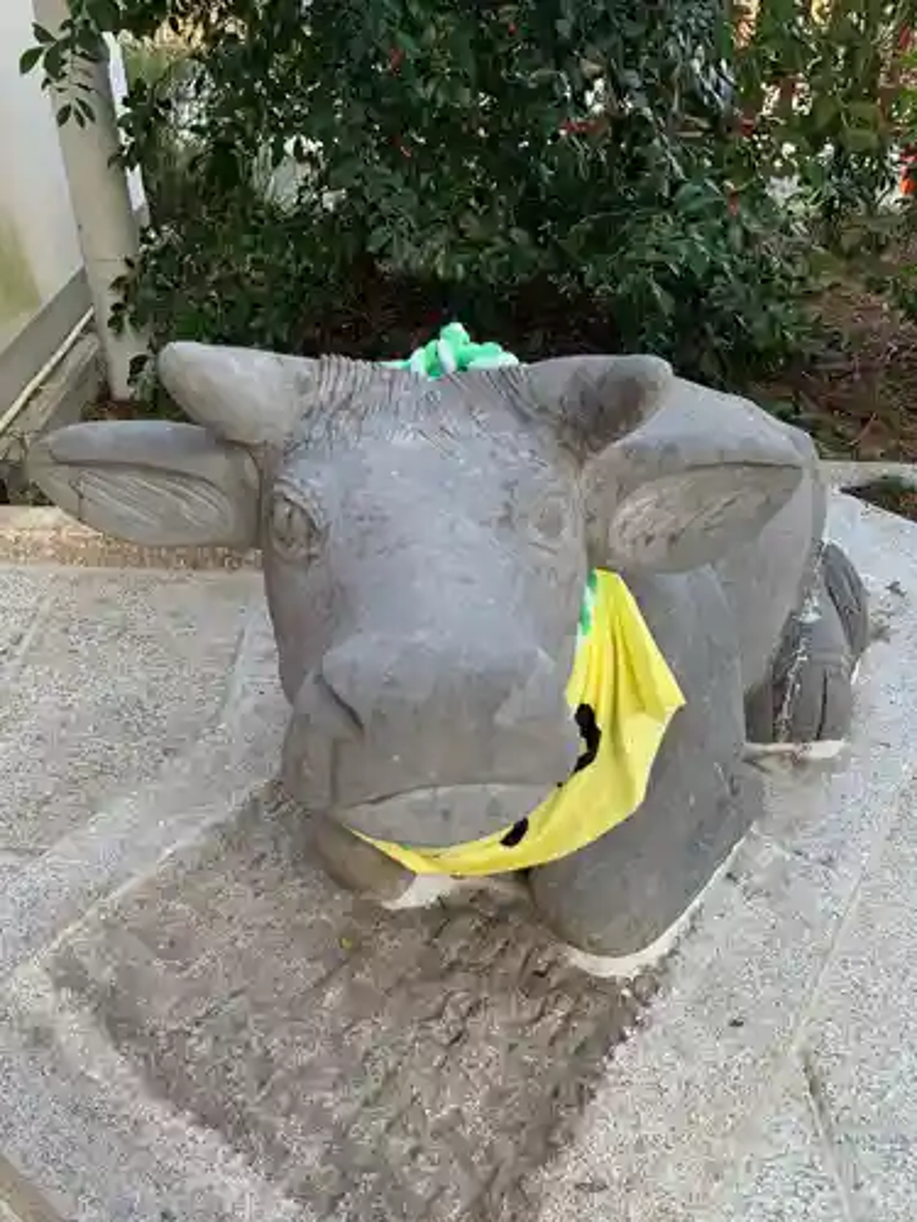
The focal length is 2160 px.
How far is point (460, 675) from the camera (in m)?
1.675
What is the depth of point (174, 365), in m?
1.838
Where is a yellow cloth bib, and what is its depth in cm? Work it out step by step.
Position in the image: (615, 758)
Opposite edges: (497, 873), (651, 636)
Size in pixels = √((651 - 497)² + (873 - 636)²) = 283 px
True size ≈ 27.8 cm
Depth = focal length × true size / size in pixels = 2160 × 27.8 / 283 = 212.2 cm
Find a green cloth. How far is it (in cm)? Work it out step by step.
Position in the image: (453, 355)
Opposite edges: (385, 362), (509, 353)
Size in pixels = √((509 - 385)² + (362 - 353)²) = 124 px
True size ≈ 11.5 cm
Depth = focal length × true size / size in pixels = 2160 × 11.5 / 124 = 200.3 cm
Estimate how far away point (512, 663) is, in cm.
169.0
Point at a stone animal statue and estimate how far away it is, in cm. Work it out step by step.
Position in the image: (492, 600)
Opposite edges: (59, 431), (837, 739)
Size in pixels = √((837 - 59)² + (739 - 431)²) = 837 px
True size ≈ 73.0 cm
Depth = focal length × true size / size in pixels = 2160 × 73.0 / 837 = 188.4 cm
